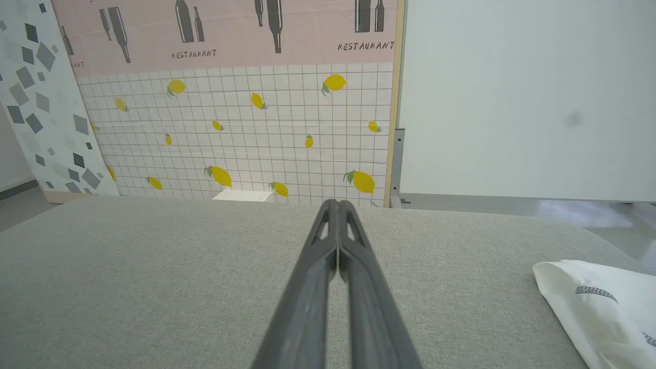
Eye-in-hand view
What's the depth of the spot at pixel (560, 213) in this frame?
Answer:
104.6 centimeters
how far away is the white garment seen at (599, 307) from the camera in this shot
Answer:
20.3 centimeters
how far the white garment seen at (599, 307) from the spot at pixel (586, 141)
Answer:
108.2 centimeters
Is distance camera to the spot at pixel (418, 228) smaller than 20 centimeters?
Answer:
No
